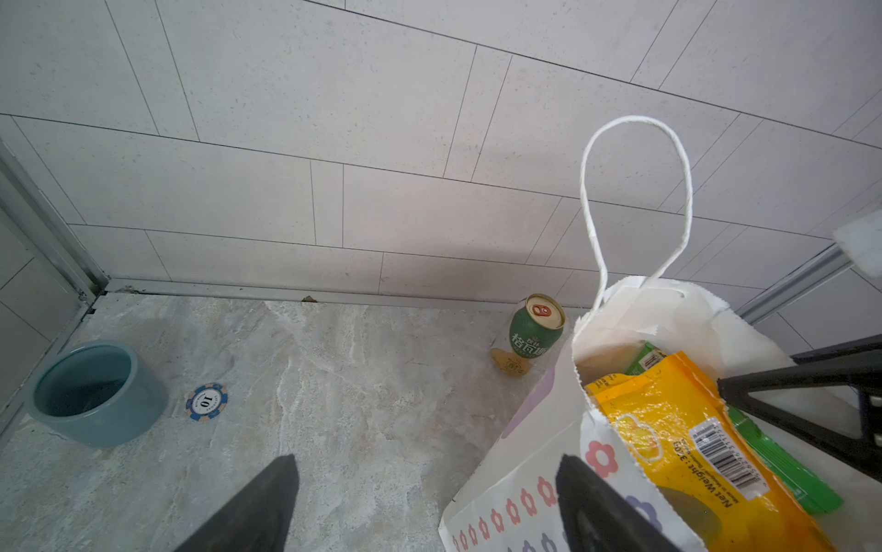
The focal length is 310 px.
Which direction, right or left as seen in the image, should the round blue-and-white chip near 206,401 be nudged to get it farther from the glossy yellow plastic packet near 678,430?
left
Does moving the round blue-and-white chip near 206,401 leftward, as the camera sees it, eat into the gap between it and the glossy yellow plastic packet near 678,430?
no
